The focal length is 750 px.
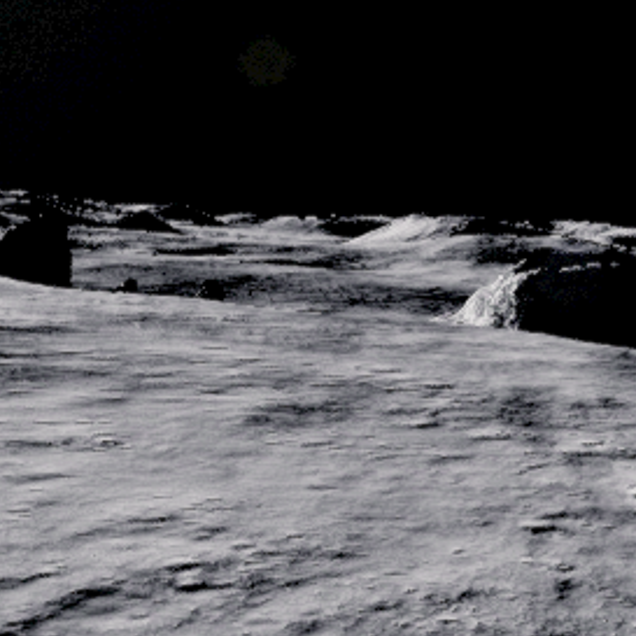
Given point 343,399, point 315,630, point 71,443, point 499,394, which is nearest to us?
point 315,630

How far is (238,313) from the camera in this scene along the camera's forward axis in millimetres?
46410

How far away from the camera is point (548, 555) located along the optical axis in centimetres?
1359

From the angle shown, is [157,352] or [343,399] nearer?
[343,399]

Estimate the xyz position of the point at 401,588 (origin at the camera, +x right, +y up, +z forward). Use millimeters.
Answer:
(1341, -3847, 12092)

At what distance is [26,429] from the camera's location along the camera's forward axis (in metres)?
19.9

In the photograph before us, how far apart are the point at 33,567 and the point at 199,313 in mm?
33214

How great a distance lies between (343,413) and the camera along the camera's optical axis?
23.8 m

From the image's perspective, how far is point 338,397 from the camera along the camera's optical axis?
1025 inches

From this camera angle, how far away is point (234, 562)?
12761 millimetres

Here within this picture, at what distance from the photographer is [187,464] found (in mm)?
17818

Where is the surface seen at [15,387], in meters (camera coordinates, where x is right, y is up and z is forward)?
(-8.81, -1.79, 24.26)

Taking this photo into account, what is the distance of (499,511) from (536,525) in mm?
893

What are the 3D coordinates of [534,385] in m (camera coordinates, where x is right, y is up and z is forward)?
(8.73, -2.54, 30.07)

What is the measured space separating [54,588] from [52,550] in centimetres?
134

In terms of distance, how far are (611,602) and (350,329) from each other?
30.9 m

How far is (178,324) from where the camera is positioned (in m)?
40.2

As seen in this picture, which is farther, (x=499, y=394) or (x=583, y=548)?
(x=499, y=394)

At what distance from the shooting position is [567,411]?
85.3 ft

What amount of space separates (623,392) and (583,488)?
13.4 m

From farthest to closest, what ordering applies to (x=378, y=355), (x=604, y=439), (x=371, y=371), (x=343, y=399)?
1. (x=378, y=355)
2. (x=371, y=371)
3. (x=343, y=399)
4. (x=604, y=439)

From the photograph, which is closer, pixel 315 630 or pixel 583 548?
pixel 315 630

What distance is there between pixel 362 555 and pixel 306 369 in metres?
17.6
